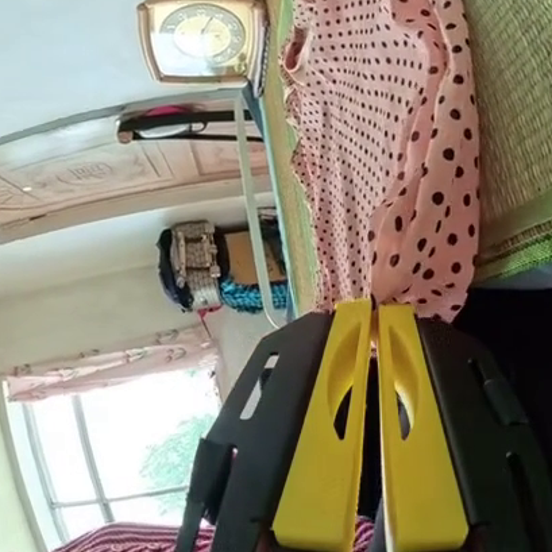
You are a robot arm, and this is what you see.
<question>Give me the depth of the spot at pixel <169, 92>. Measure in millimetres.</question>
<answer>About 1420 mm.</answer>
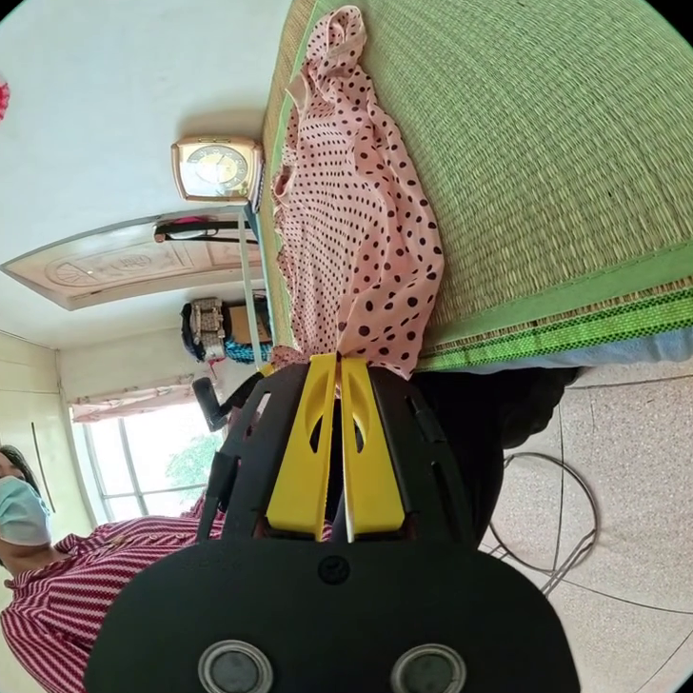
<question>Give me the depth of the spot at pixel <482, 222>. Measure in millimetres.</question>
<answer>About 153 mm.</answer>
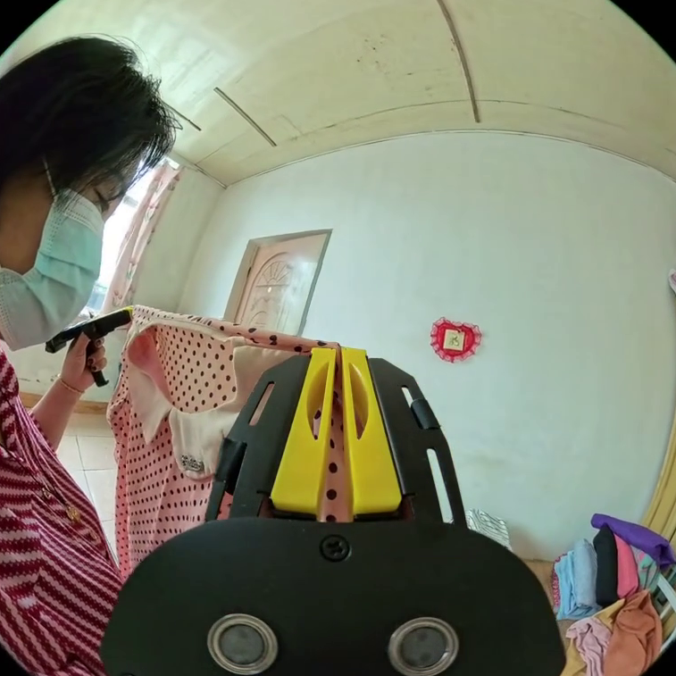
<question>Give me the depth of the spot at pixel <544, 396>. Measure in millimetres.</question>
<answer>About 1029 mm.</answer>
